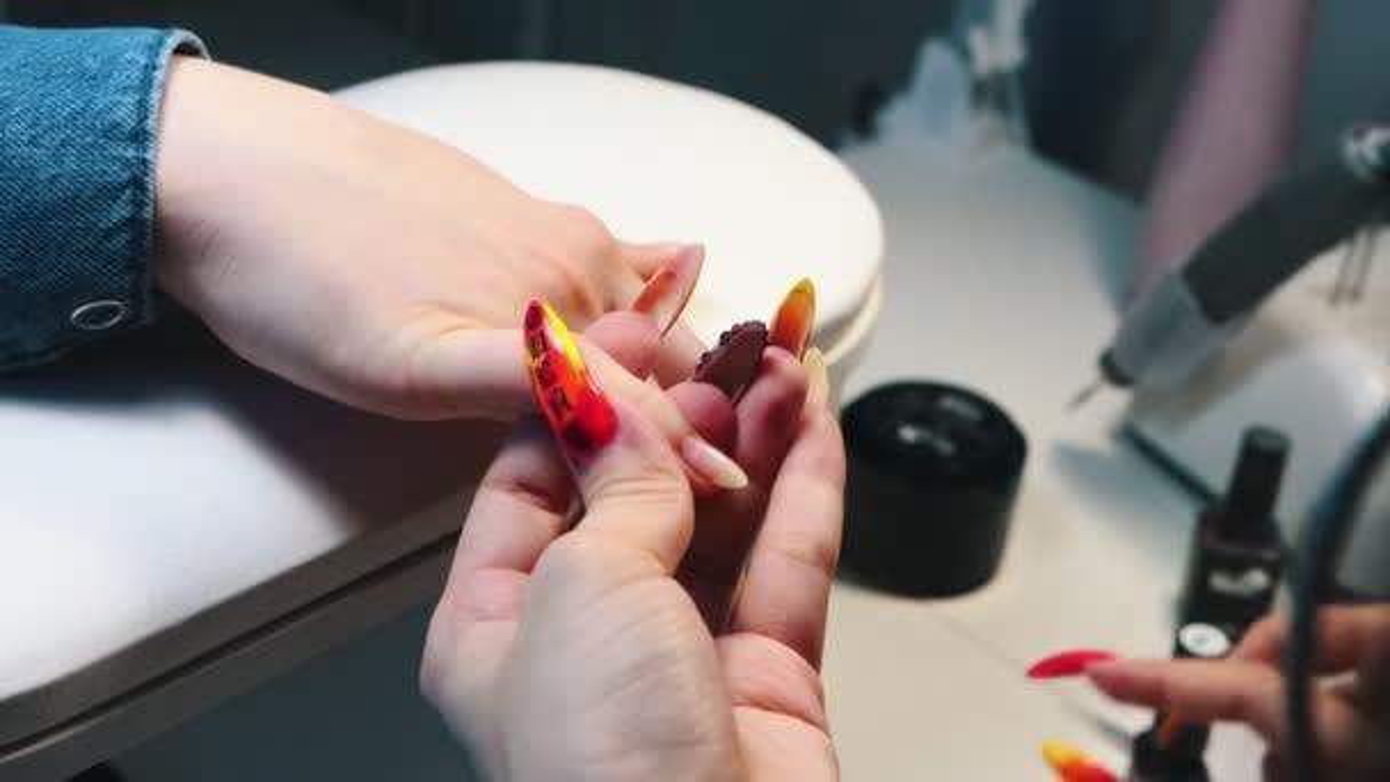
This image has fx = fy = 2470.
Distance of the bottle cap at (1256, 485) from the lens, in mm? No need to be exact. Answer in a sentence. It's about 802 millimeters away.
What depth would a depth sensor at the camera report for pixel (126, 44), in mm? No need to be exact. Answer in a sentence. Pixel (126, 44) sits about 626 millimeters away.
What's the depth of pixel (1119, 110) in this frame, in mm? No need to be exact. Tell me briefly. 1065 millimeters, roughly.
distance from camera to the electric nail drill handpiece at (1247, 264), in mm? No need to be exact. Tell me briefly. About 846 millimeters from the camera.
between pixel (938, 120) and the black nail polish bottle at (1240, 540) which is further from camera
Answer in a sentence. I'd go with pixel (938, 120).
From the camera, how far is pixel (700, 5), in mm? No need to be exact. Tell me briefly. Looks like 1021 millimeters.
